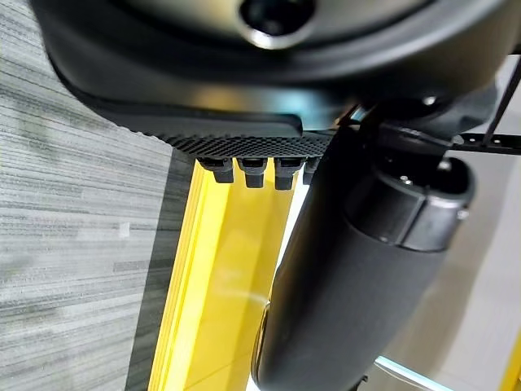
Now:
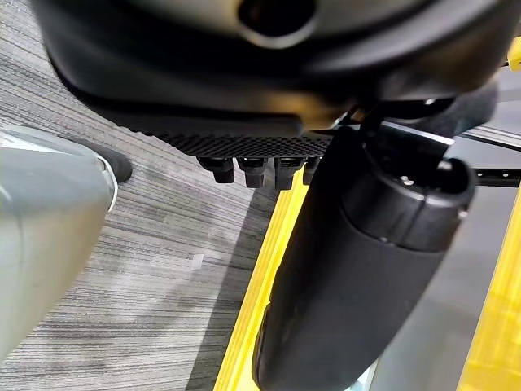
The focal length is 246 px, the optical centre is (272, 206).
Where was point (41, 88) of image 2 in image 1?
out of view
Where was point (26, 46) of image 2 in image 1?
out of view
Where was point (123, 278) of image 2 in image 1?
[51, 255]
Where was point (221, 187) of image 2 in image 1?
[136, 157]
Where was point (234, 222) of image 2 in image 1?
[156, 189]
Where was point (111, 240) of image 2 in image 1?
[29, 221]
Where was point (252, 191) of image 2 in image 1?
[170, 158]
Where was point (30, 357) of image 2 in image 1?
out of view
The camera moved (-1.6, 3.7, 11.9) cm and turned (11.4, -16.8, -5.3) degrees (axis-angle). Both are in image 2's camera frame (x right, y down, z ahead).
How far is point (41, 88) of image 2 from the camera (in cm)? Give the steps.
Same point in image 1: out of view, so can't triangulate
Estimated depth ≈ 43.9 cm
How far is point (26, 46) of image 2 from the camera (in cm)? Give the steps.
Same point in image 1: out of view, so can't triangulate
Estimated depth ≈ 42.0 cm
